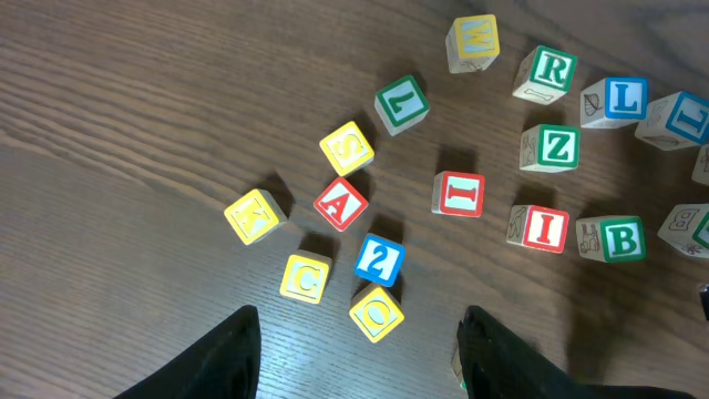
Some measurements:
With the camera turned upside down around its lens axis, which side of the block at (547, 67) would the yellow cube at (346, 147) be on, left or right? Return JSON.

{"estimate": "right"}

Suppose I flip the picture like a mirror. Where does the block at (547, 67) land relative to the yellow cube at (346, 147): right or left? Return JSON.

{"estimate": "left"}

